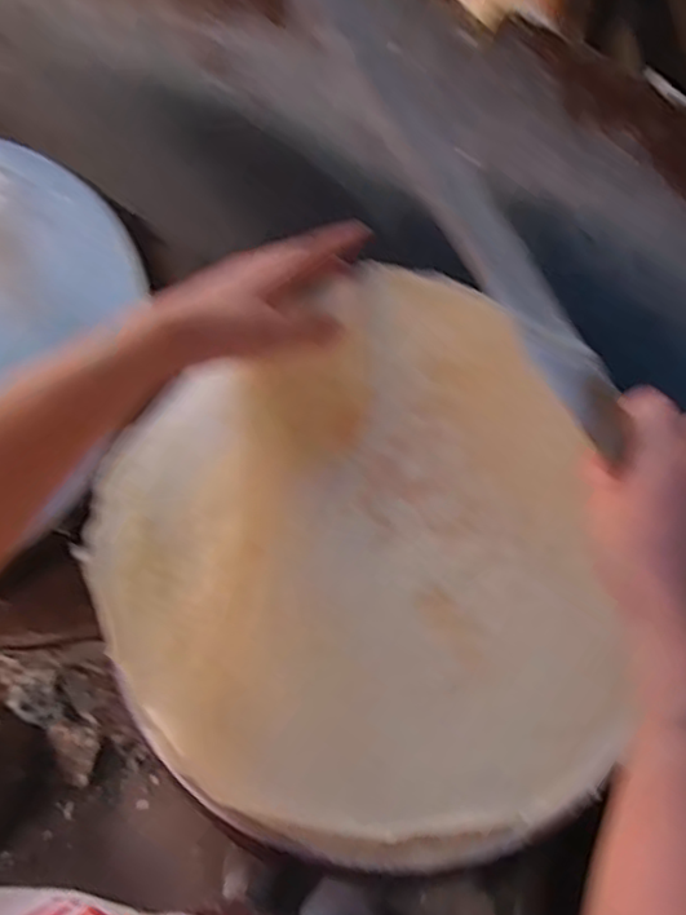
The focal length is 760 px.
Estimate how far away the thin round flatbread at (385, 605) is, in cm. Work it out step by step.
Opposite edges: (362, 266), (359, 872)
True size ≈ 38.2 cm
Size in pixels = √((362 − 359)² + (872 − 266)²) = 606 px
Distance = focal length × true size / size in pixels = 760 × 38.2 / 606 = 47.9 cm
